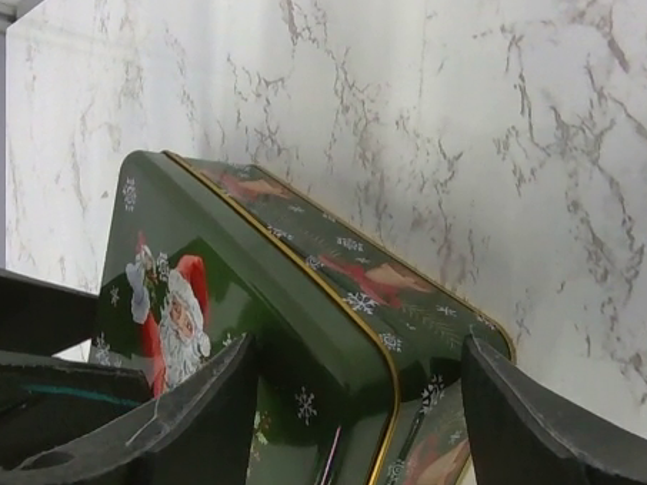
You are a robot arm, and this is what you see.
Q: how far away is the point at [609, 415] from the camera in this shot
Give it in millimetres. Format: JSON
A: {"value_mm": 145}
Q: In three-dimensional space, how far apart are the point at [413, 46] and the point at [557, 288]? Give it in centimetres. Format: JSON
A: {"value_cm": 10.1}
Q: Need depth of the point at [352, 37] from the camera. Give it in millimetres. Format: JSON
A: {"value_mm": 226}
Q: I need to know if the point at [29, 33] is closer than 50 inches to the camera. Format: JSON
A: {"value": true}
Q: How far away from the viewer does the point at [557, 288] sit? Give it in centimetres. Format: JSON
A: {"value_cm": 15.7}
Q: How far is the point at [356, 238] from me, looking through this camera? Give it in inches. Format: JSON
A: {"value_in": 7.8}
